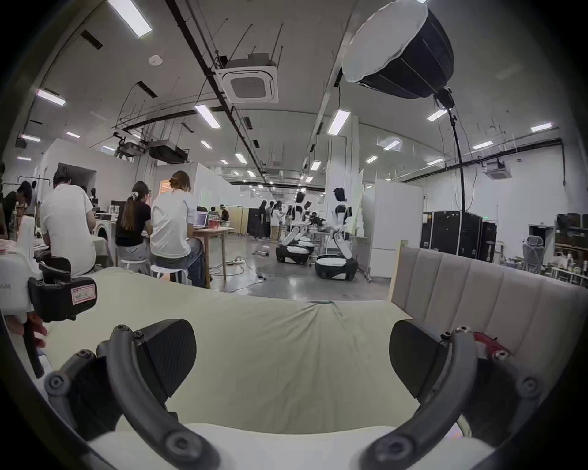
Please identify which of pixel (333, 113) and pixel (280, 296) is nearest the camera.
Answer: Pixel (280, 296)
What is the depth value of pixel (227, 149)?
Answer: Approx. 22.0 ft
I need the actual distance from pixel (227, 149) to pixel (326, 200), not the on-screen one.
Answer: Approx. 16.0 ft
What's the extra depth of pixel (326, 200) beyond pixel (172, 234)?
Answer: Approx. 15.2 ft
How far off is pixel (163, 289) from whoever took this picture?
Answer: Approx. 2.5 ft
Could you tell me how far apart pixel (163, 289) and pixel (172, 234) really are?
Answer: Approx. 1.7 ft
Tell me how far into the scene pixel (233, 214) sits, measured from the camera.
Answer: Approx. 23.8 ft
